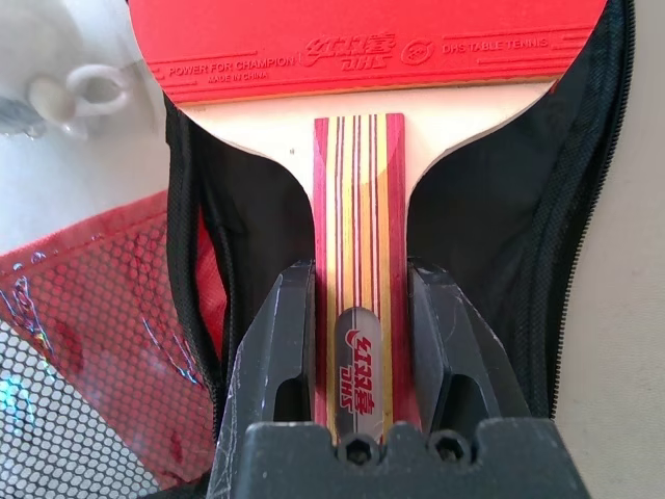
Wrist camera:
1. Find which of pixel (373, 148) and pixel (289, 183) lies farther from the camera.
pixel (289, 183)
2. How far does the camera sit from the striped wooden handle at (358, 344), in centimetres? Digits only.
11.0
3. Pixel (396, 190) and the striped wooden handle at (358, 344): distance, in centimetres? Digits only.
4.3
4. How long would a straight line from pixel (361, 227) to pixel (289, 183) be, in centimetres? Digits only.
6.1
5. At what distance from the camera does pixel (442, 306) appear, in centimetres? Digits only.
9.5
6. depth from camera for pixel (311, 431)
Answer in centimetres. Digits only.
6.2
